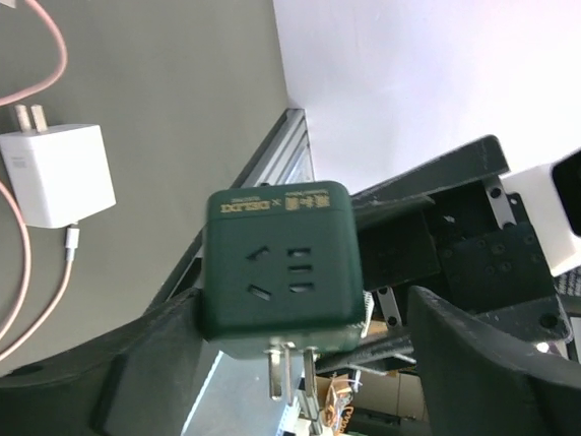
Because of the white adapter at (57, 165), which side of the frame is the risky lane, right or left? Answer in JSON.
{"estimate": "left"}
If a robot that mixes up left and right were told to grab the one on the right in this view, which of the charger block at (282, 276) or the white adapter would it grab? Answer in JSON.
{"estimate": "the white adapter"}
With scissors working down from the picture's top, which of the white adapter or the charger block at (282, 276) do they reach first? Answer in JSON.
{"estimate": "the white adapter"}
